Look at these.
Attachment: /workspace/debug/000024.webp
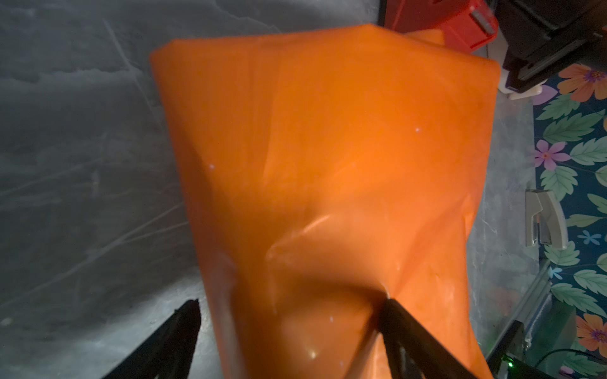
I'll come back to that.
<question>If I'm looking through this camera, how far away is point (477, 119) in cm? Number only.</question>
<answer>9.7</answer>
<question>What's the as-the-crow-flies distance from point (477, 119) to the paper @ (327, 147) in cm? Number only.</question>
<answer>8.4</answer>
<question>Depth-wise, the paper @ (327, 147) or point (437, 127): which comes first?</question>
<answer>paper @ (327, 147)</answer>
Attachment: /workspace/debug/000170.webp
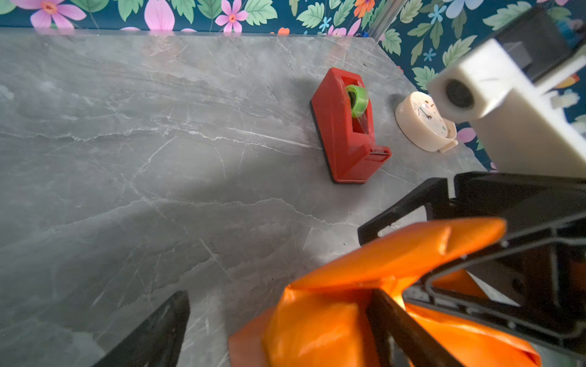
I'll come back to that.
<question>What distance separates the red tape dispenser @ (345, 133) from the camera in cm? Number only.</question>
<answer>27.7</answer>
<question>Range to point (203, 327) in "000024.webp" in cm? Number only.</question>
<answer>8.2</answer>
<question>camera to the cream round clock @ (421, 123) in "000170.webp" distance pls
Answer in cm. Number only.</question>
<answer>40.0</answer>
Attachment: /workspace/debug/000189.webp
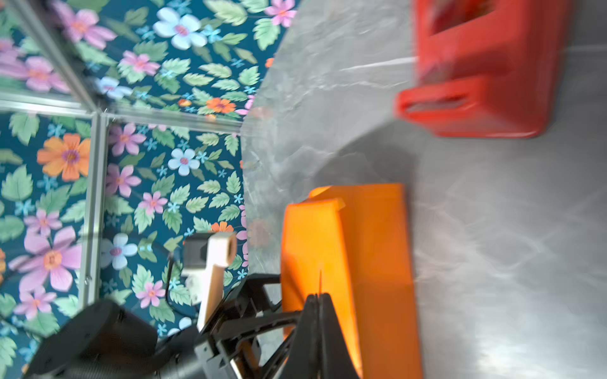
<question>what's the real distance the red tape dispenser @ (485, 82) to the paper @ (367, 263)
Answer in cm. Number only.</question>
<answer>11.8</answer>
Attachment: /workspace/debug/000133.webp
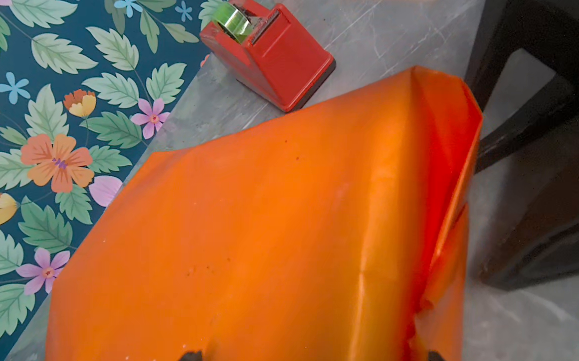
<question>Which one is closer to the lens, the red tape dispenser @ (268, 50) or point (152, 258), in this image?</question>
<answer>point (152, 258)</answer>
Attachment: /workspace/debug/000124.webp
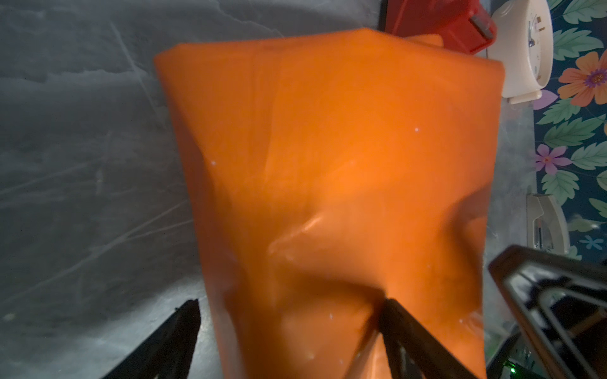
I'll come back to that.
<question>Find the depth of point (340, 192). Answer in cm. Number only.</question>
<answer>7.3</answer>
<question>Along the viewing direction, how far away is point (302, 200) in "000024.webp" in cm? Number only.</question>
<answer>6.4</answer>
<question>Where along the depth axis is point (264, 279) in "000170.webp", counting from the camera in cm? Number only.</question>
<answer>20.9</answer>
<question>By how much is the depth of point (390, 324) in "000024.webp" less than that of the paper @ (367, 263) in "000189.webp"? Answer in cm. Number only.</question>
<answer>6.9</answer>
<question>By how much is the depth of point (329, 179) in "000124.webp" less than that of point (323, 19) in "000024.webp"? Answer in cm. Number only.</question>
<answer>7.1</answer>
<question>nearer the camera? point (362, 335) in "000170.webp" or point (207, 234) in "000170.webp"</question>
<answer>point (362, 335) in "000170.webp"</answer>
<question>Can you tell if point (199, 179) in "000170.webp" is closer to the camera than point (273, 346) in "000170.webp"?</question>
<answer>No</answer>
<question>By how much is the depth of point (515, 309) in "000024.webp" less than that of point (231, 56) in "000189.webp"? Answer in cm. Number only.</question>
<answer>13.1</answer>
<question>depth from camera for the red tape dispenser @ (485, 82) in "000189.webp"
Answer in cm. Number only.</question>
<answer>8.9</answer>
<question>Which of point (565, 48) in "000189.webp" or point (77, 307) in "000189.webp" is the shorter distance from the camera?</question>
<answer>point (565, 48) in "000189.webp"</answer>
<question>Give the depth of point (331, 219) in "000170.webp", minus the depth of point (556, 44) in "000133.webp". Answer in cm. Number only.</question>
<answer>15.0</answer>
